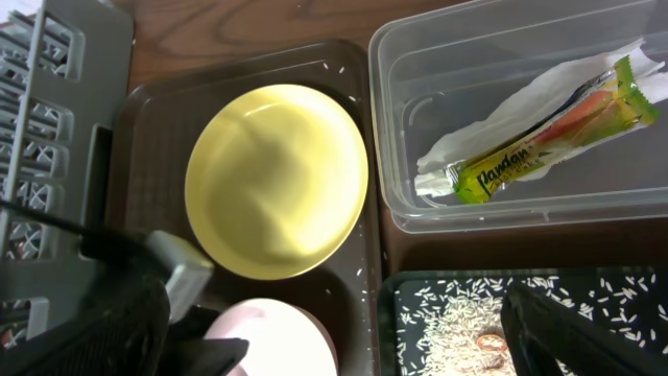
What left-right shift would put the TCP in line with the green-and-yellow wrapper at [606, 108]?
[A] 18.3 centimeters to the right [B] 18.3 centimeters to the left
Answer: [A]
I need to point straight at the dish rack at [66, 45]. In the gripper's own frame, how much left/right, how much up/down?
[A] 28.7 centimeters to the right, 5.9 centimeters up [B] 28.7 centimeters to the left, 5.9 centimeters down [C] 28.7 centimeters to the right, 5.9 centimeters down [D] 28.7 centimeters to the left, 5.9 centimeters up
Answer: [D]
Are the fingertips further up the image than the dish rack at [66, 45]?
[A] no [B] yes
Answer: [A]
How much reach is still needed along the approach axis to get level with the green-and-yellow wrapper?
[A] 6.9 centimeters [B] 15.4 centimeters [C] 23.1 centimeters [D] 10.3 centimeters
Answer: [B]
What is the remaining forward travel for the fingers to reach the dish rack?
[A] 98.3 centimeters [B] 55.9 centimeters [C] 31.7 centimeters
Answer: [C]
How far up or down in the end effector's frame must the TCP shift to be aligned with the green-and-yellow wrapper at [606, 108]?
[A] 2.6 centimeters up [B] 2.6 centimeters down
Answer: [A]
